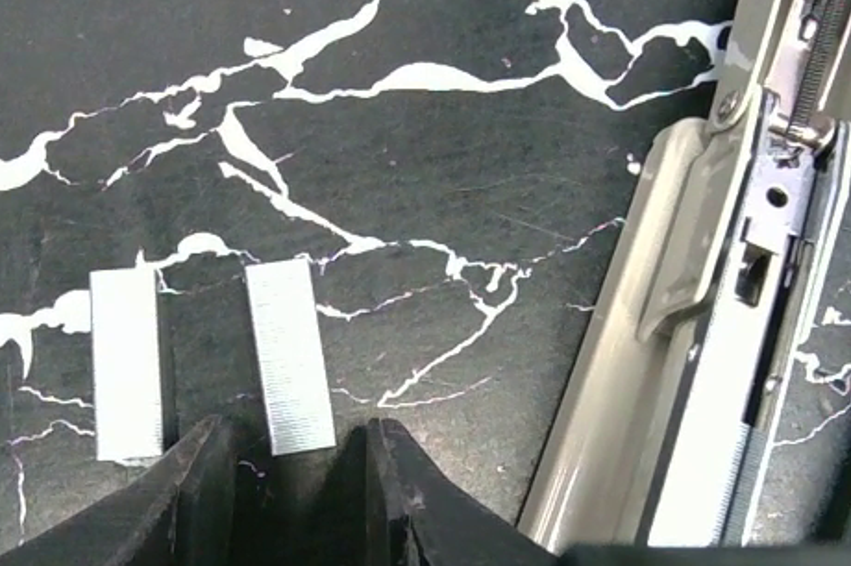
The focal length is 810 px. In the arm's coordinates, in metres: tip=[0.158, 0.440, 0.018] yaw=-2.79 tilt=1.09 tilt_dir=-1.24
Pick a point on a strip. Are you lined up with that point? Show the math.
Strip: at (289, 356)
Where the gripper would land if it went straight down: (295, 438)
Gap right in the picture ~ -0.002 m
Gap up in the picture ~ 0.016 m
Picture right, in the arm's axes = (cos(yaw), sin(yaw)) = (cos(-2.79), sin(-2.79)) = (-0.939, -0.344)
Picture up, in the arm's axes = (-sin(yaw), cos(yaw)) = (0.344, -0.939)
Move = gap right * picture right + gap up * picture up = -0.002 * (-0.939, -0.344) + 0.016 * (0.344, -0.939) = (0.007, -0.014) m
Target = tip + move = (0.158, 0.440) + (0.007, -0.014) = (0.165, 0.426) m
Length of the move = sqrt(0.007**2 + (-0.014)**2) = 0.016 m
Lined up (within 0.02 m)? 0.016 < 0.02, so yes
